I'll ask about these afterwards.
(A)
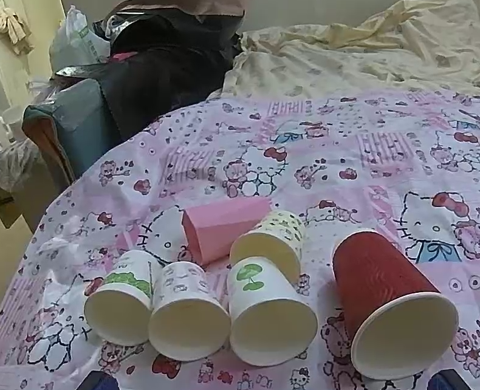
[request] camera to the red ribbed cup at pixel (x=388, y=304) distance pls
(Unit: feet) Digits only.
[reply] 0.7
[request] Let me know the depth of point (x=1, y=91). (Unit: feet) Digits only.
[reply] 8.4
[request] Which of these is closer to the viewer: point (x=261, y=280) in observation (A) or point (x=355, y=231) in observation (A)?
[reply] point (x=261, y=280) in observation (A)
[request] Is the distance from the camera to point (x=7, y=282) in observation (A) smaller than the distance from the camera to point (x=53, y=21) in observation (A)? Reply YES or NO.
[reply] YES.
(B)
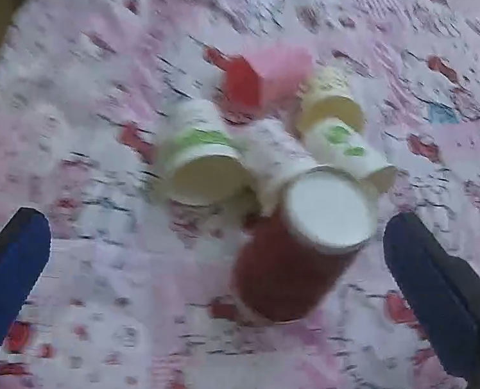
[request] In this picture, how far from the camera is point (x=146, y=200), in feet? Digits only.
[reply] 1.2
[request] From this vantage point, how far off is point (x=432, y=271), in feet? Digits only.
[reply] 0.3
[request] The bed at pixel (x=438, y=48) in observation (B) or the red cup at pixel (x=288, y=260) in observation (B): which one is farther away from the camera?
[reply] bed
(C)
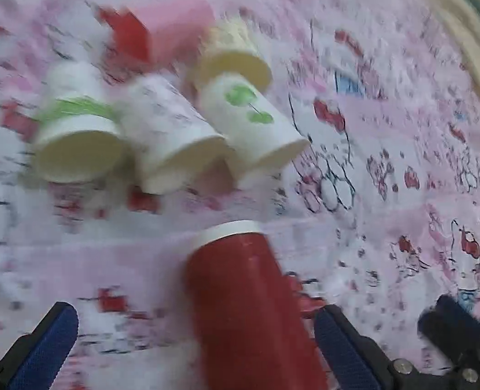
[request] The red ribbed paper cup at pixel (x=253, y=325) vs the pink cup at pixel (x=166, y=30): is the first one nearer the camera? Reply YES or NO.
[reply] YES.
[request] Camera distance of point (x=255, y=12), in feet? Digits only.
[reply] 1.1
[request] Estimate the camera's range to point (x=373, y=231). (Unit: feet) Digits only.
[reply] 1.0
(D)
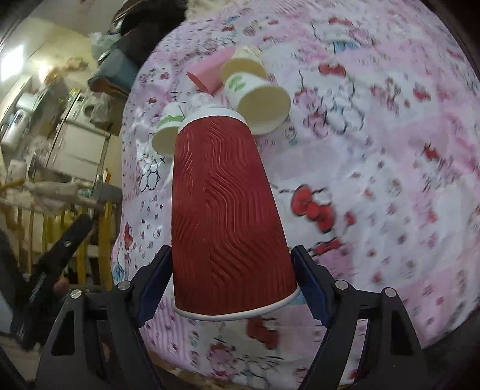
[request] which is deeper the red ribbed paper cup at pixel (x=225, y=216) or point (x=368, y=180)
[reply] point (x=368, y=180)
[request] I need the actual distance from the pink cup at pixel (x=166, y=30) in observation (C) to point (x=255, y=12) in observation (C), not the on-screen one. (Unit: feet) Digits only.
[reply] 0.6
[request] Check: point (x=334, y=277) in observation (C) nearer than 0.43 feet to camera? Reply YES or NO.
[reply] NO.
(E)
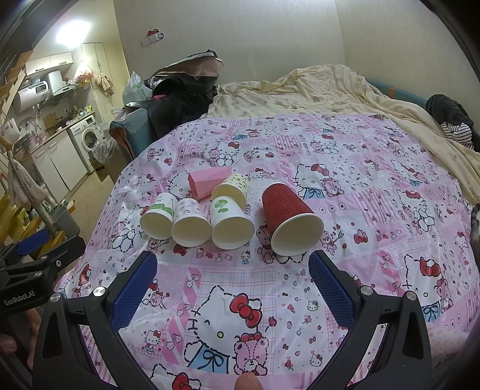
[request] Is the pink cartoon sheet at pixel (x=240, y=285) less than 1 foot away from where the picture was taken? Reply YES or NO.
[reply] YES.
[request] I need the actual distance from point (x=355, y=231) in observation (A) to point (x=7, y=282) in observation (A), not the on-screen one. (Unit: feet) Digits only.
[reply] 5.3
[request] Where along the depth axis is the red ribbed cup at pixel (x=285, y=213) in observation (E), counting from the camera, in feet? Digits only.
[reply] 0.9
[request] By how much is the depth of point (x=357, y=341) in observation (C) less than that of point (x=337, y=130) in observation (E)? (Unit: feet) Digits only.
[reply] 1.7
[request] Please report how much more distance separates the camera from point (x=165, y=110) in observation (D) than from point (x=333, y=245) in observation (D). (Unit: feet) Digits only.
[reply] 0.4
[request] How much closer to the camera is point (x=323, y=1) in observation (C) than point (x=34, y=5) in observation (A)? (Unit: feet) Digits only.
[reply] 8.0
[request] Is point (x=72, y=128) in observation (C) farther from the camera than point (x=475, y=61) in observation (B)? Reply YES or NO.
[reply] NO.
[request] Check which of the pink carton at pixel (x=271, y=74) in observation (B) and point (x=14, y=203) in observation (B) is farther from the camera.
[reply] pink carton at pixel (x=271, y=74) in observation (B)
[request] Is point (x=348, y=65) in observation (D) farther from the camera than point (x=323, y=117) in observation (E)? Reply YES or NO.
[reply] NO.
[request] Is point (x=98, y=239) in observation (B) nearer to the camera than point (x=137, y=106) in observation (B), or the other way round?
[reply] point (x=98, y=239) in observation (B)
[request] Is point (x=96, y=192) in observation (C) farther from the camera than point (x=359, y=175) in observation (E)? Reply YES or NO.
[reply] NO.
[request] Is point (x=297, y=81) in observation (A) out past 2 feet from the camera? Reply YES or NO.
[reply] YES.
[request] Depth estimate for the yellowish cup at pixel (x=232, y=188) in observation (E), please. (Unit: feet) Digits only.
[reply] 1.1
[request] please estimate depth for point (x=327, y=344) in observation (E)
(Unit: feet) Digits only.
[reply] 0.5
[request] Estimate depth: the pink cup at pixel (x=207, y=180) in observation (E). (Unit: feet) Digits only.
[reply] 1.3
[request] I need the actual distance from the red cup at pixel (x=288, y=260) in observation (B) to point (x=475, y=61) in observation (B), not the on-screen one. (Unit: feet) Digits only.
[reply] 1.7
